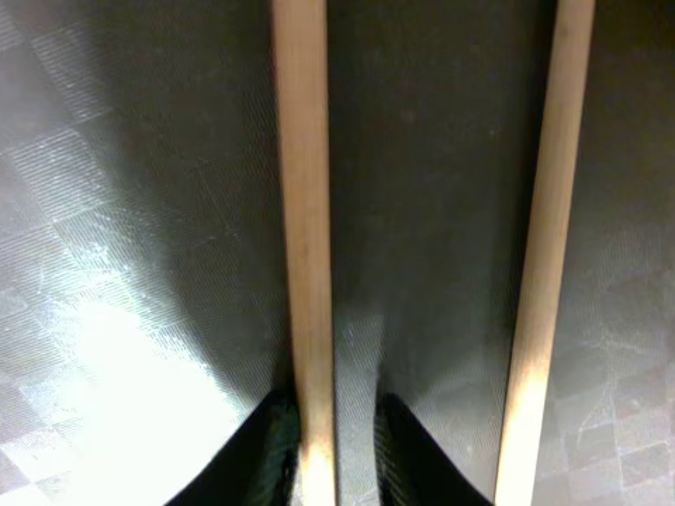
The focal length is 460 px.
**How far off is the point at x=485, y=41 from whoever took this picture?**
7.0 centimeters

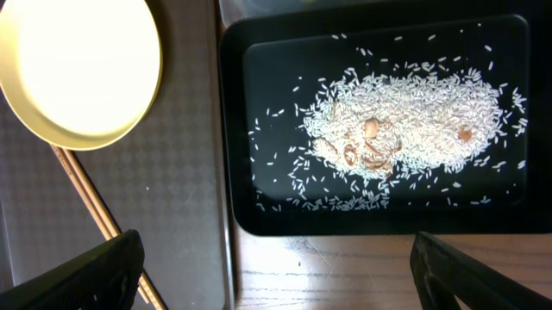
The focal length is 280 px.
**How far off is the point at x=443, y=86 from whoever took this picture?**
24.7 centimeters

